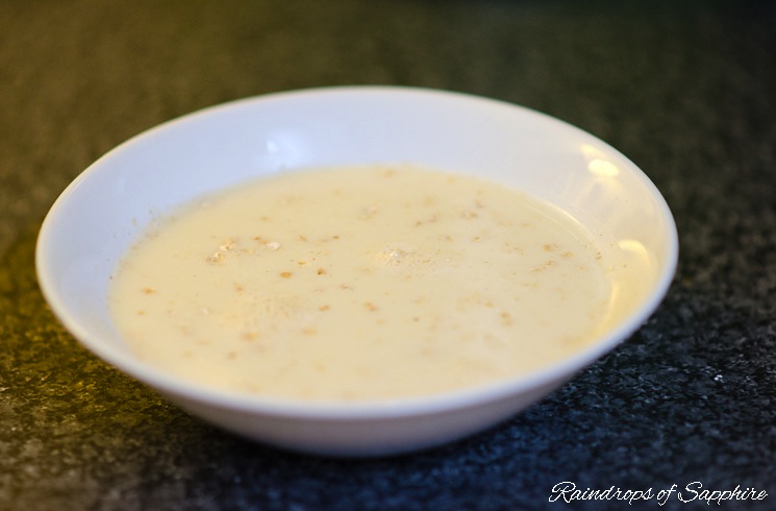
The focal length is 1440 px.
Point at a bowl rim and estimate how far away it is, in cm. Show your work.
Position in the image: (353, 409)
Endpoints: (41, 289), (666, 289)
Span in the image = 666 - 41 = 625 px
Actual span ~ 15.4 cm
Distance = focal length * actual span / span in the image = 1440 * 15.4 / 625 = 35.5 cm
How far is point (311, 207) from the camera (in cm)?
47.6
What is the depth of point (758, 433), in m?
0.414
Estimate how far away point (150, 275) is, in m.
0.434
